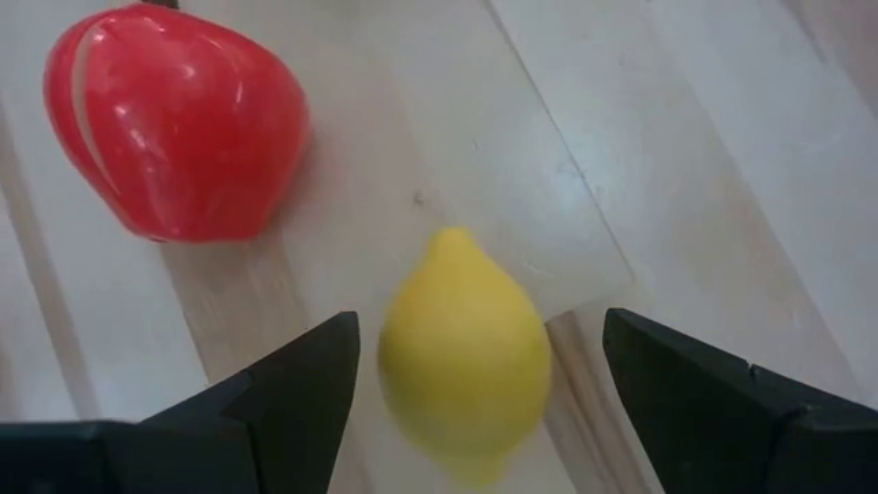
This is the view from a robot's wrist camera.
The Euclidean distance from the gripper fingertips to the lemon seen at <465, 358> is 0.5 in.
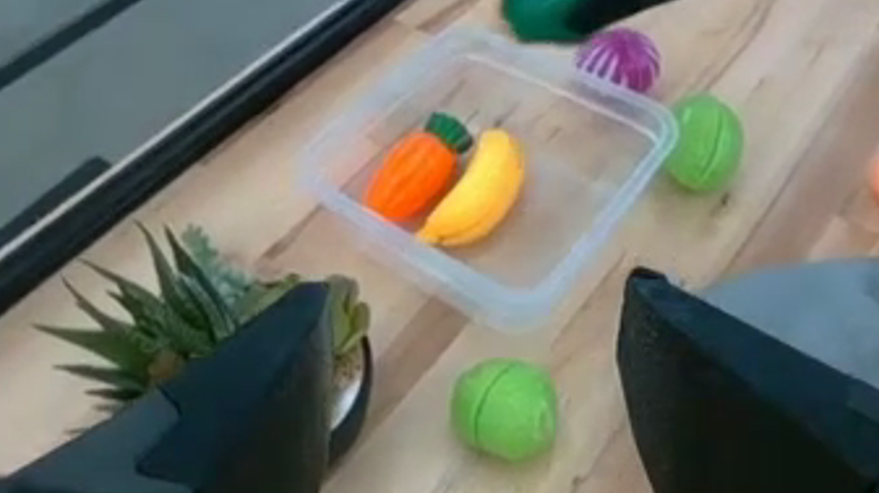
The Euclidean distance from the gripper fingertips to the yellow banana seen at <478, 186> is 15.7 in.
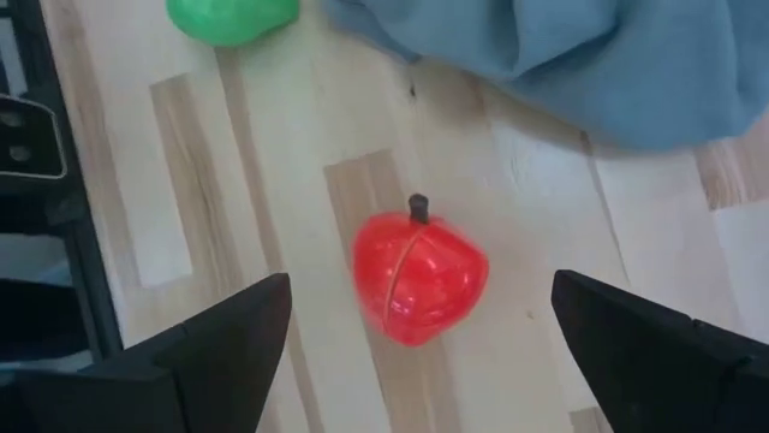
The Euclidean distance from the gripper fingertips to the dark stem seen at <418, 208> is 2.2 in.
